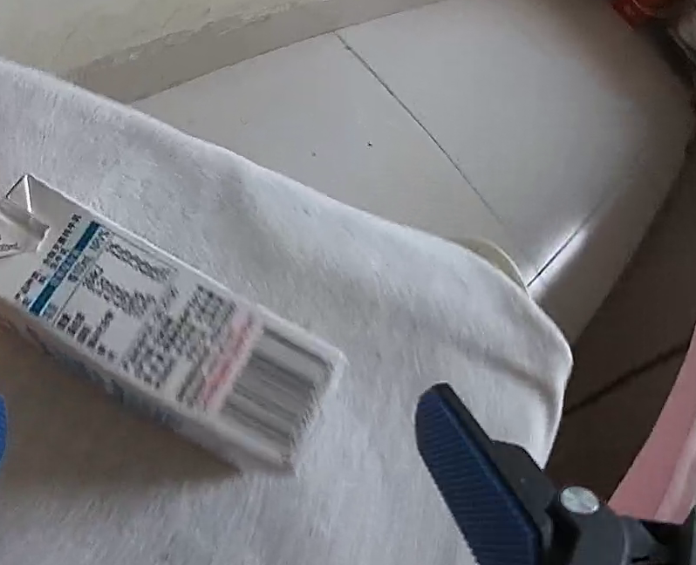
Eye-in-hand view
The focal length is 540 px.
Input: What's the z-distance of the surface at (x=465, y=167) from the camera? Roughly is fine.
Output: 95 cm
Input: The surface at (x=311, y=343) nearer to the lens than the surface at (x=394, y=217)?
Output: yes
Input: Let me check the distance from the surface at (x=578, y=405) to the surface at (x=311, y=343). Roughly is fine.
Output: 55 cm
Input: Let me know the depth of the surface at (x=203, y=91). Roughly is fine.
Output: 80 cm
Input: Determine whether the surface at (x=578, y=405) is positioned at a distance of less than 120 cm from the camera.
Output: yes
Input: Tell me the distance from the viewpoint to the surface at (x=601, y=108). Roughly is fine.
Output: 126 cm
